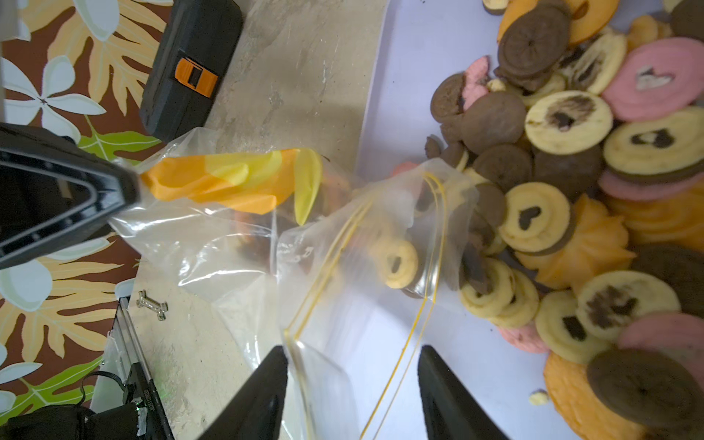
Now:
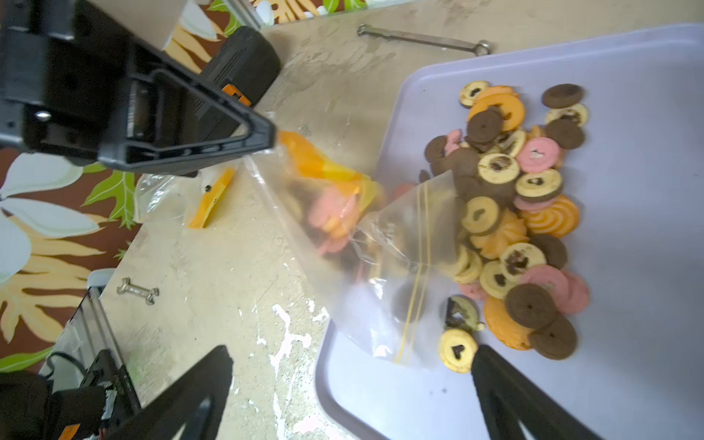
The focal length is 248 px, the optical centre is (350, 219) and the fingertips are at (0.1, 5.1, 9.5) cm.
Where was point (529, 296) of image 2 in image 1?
[642, 374]
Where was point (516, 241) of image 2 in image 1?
[610, 263]
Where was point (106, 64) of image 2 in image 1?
out of view
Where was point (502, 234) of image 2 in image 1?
[578, 249]
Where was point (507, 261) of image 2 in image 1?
[591, 305]
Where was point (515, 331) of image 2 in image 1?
[608, 422]
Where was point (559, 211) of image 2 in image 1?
out of view
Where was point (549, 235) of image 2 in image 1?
[681, 246]
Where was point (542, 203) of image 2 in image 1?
[671, 185]
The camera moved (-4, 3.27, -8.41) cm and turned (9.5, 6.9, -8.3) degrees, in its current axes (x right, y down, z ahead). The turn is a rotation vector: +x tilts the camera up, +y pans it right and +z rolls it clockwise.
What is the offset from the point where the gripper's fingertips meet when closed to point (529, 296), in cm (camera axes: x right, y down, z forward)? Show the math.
Match in image 1: (642, 374)
Lens distortion: small
Without the rotation = (642, 374) rotated by (-9.5, -6.9, 8.3) degrees = (584, 454)
Parallax in y = 454 - 296 = 158 px
Pixels from centre = 454 - 219 = 235 px
Depth = (focal length * move down - pixels from centre * move ahead) / parallax = (248 * 3.27 - 235 * (-8.41)) / 158 = (810.96 - (-1976.35)) / 158 = 2787.31 / 158 = 17.6 cm
Right of the camera ≈ 12.7 cm
Down from the camera ≈ 5.1 cm
Offset = (right, down, depth) - fingertips = (12.7, 5.1, 17.6) - (0.1, 5.1, 9.5) = (12.6, 0.0, 8.1) cm
If I closed now, would that point be between the fingertips? no
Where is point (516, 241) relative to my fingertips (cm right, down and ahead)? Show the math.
Match in image 1: (610, 263)
Lens distortion: small
Without the rotation = (610, 263) rotated by (-9.5, -6.9, 8.3) degrees = (555, 333)
Parallax in y = 333 - 241 = 92 px
Pixels from centre = 333 - 219 = 114 px
Depth = (focal length * move down - pixels from centre * move ahead) / parallax = (248 * 3.27 - 114 * (-8.41)) / 92 = (810.96 - (-958.74)) / 92 = 1769.7 / 92 = 19.2 cm
Right of the camera = (x - centre x) * depth / focal length = (516 - 350) * 19.2 / 248 = 12.9 cm
Down from the camera = (y - centre y) * depth / focal length = (241 - 219) * 19.2 / 248 = 1.7 cm
Offset = (right, down, depth) - fingertips = (12.9, 1.7, 19.2) - (0.1, 5.1, 9.5) = (12.8, -3.4, 9.7) cm
If I closed now, would that point be between the fingertips? no
